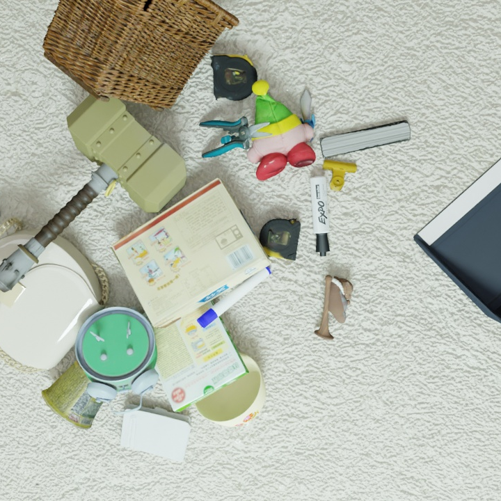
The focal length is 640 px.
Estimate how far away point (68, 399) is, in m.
1.003
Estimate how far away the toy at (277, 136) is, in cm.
97.2
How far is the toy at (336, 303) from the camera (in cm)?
100.4
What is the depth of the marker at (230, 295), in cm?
100.9
